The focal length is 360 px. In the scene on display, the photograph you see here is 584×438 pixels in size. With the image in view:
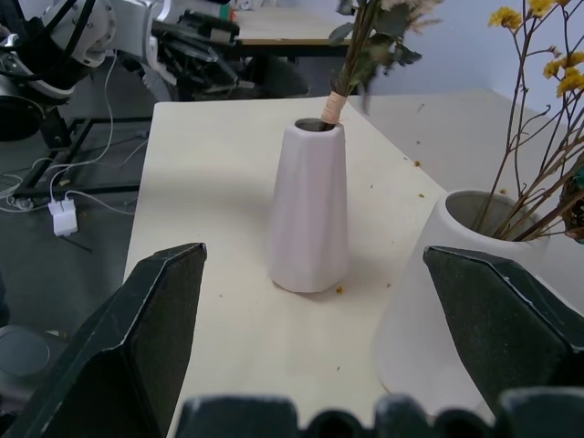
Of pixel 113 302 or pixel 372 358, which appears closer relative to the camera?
pixel 113 302

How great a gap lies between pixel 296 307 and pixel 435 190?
0.916ft

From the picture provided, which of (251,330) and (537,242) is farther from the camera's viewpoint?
(251,330)

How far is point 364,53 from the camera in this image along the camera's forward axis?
0.230 m

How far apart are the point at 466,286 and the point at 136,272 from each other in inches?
2.89

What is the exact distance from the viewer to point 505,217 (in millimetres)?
202

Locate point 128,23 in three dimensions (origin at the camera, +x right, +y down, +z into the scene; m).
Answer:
(-0.142, -0.170, 0.316)

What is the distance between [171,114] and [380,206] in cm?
43.4

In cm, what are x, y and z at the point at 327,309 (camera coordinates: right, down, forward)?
(3.1, 7.8, 30.5)

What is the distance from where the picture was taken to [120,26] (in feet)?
1.046

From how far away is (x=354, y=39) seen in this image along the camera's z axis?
0.230 meters

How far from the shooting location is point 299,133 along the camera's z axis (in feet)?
0.837

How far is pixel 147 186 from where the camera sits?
1.492 feet

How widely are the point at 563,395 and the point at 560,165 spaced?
15.2 centimetres

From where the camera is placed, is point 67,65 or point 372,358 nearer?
point 372,358

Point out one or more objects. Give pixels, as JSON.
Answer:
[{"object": "wider vase", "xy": [412, 315]}]

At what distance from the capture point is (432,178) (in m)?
0.509

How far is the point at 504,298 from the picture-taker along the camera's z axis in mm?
71
